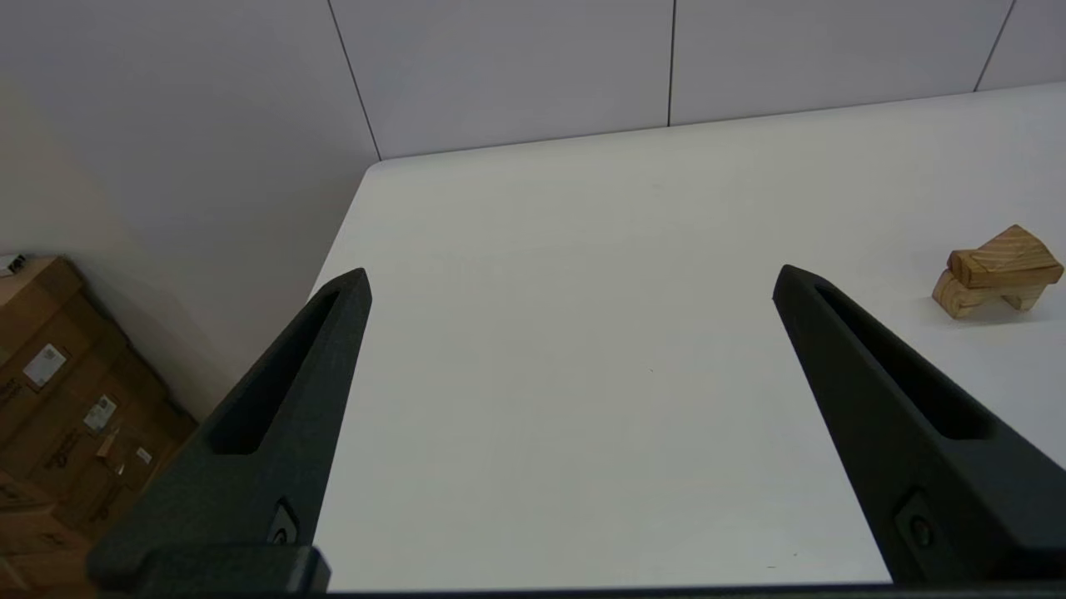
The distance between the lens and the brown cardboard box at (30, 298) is eighty-four centimetres.
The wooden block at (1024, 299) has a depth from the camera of forty-one centimetres.
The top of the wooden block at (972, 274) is five centimetres above the tabletop.
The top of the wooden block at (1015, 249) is six centimetres above the tabletop.
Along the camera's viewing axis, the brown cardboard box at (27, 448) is eighty-three centimetres out.
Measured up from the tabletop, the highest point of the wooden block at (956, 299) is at three centimetres.
